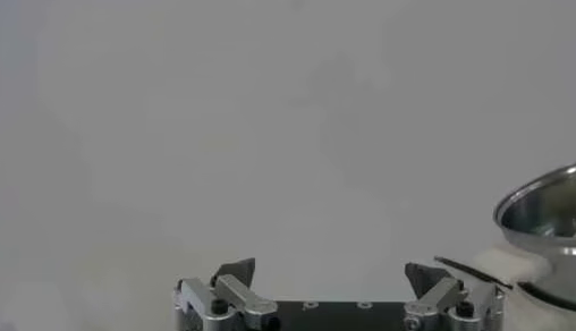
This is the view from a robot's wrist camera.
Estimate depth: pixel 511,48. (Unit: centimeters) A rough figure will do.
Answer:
About 62 centimeters
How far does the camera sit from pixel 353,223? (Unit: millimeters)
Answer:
About 644 millimeters
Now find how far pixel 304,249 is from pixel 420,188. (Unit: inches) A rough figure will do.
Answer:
About 9 inches
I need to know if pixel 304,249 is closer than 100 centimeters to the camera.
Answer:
Yes
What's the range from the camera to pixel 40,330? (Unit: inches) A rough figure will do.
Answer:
About 26 inches
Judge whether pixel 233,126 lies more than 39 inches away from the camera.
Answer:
No
